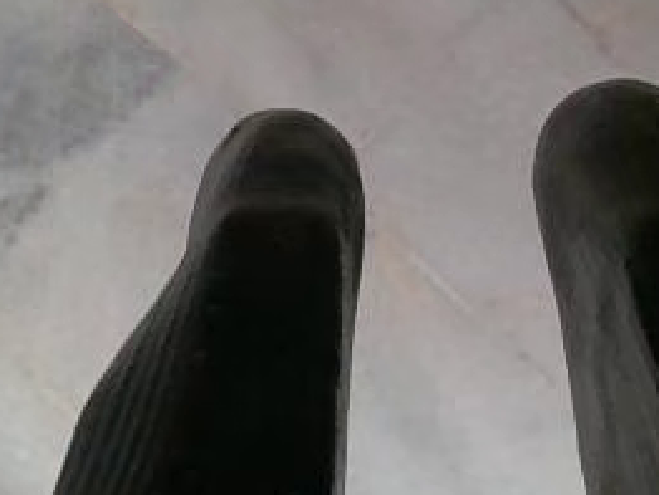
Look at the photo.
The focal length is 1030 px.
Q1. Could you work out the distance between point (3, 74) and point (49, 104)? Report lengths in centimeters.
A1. 4.1 centimeters.

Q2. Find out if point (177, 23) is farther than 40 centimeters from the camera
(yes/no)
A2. Yes.

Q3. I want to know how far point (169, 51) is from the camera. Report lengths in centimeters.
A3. 68.1 centimeters.

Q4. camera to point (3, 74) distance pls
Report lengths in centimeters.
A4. 71.9 centimeters.

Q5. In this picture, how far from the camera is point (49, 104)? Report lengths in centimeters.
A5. 71.2 centimeters.

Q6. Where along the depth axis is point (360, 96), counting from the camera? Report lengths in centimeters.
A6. 64.8 centimeters.

